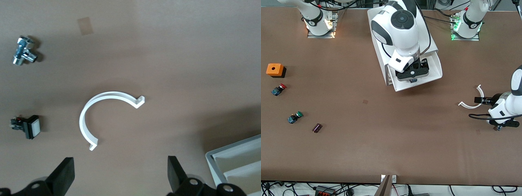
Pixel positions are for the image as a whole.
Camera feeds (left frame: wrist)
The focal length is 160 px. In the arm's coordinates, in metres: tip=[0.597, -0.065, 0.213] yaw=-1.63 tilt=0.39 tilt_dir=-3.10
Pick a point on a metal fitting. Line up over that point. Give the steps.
Metal fitting: pixel (23, 50)
Going straight down, the gripper lands at: (122, 83)
Error right in the image ~ -0.186 m
Error up in the image ~ 0.081 m
Image right, in the arm's axes = (cos(yaw), sin(yaw)) = (cos(-1.63), sin(-1.63)) = (-0.059, -0.998)
Image up, in the arm's axes = (-sin(yaw), cos(yaw)) = (0.998, -0.059)
Move = error right * image right + error up * image up = -0.186 * (-0.059, -0.998) + 0.081 * (0.998, -0.059) = (0.092, 0.181) m
Target = tip + move = (0.597, -0.065) + (0.092, 0.181) = (0.689, 0.116) m
Distance to move = sqrt(0.092**2 + 0.181**2) = 0.203 m
Lined up before moving (within 0.02 m)? 0.203 >= 0.02, so no
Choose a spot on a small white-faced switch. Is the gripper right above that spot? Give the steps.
Small white-faced switch: pixel (28, 126)
Going straight down, the gripper lands at: (122, 83)
Error right in the image ~ -0.222 m
Error up in the image ~ -0.086 m
Image right, in the arm's axes = (cos(yaw), sin(yaw)) = (cos(-1.63), sin(-1.63)) = (-0.059, -0.998)
Image up, in the arm's axes = (-sin(yaw), cos(yaw)) = (0.998, -0.059)
Move = error right * image right + error up * image up = -0.222 * (-0.059, -0.998) + (-0.086) * (0.998, -0.059) = (-0.073, 0.227) m
Target = tip + move = (0.597, -0.065) + (-0.073, 0.227) = (0.524, 0.162) m
Distance to move = sqrt((-0.073)**2 + 0.227**2) = 0.238 m
Lined up (within 0.02 m)? 0.238 >= 0.02, so no
